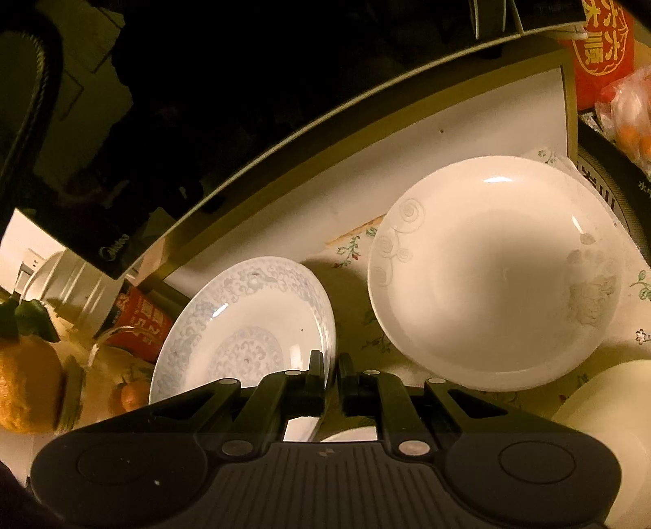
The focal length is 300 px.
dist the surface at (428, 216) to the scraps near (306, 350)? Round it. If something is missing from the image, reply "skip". skip
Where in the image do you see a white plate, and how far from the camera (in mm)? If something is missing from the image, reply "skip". (496, 273), 180 mm
